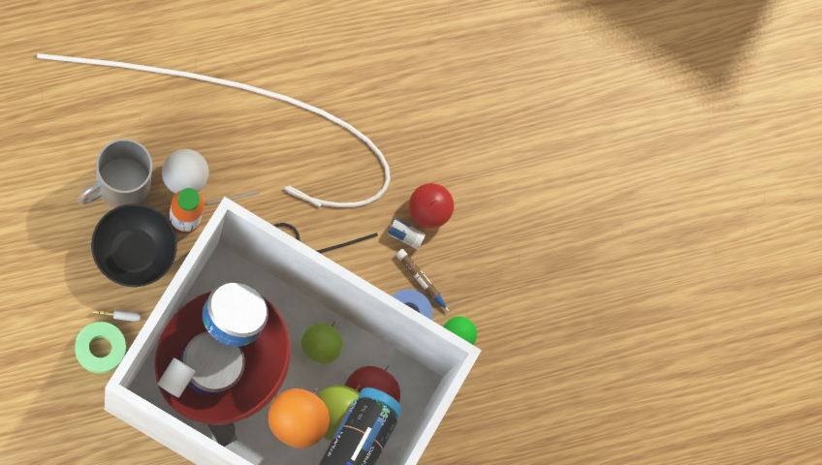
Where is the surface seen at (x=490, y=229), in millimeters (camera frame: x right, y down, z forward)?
(115, -5, 3122)

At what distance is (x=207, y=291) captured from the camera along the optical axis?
3.039 meters

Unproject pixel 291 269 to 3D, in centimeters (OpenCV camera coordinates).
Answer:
(-16.6, 5.2, 296.6)

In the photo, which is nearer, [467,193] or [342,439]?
[342,439]

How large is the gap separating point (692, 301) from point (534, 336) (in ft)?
0.802

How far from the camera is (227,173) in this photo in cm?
308.2

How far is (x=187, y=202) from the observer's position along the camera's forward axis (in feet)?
9.639

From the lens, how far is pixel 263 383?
9.591 feet

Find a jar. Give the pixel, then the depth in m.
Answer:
(363, 430), 2.831 m

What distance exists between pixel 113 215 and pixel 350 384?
411 millimetres

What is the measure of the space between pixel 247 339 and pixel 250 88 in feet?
1.401

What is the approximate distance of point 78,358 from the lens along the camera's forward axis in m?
2.980

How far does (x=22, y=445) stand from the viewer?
2959 millimetres

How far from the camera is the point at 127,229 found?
9.971ft

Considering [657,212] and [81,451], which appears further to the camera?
[657,212]

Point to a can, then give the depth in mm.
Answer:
(212, 364), 2901 mm

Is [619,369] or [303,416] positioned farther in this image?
[619,369]

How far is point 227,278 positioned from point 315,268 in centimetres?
21.0

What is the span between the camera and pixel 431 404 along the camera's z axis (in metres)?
2.965
